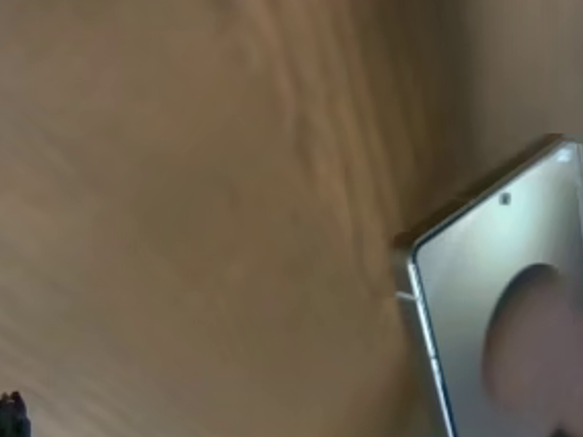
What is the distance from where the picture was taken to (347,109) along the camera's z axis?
316 millimetres

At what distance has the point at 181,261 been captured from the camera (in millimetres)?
307

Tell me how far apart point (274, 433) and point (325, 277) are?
0.129m

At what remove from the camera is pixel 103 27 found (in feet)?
0.745

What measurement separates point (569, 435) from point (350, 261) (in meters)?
0.183

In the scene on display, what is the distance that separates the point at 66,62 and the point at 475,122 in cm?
24.1

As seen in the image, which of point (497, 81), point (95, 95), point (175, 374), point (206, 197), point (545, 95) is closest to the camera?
point (95, 95)

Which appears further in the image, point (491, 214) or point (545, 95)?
point (545, 95)

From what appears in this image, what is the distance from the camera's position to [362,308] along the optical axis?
1.390 feet

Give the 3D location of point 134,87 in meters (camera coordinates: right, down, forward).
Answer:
(-0.056, -0.048, 0.246)

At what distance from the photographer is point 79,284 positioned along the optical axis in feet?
0.919

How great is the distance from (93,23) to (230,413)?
0.822ft

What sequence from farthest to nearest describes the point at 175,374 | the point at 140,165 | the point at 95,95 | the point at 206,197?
the point at 175,374 > the point at 206,197 > the point at 140,165 > the point at 95,95

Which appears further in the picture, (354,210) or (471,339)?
(354,210)

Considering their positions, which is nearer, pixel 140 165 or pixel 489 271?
pixel 489 271

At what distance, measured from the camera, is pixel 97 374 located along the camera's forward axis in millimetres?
315

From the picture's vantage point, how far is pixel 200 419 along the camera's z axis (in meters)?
0.383

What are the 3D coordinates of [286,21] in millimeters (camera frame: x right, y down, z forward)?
(-1, -79, 268)

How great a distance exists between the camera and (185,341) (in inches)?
13.33

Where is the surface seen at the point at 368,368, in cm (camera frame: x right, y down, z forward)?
(5.6, 10.6, 47.2)

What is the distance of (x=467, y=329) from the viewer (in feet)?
0.571

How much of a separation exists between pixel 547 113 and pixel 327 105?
0.646 feet

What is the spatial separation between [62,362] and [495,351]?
195 millimetres
